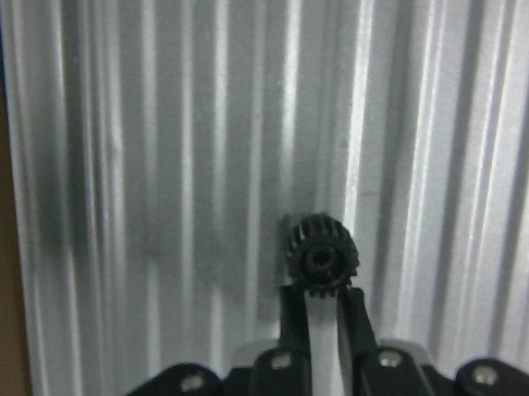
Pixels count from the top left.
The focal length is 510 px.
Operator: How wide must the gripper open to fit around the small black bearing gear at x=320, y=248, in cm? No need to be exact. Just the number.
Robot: 2
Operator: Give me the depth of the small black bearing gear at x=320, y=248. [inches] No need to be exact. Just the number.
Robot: 6
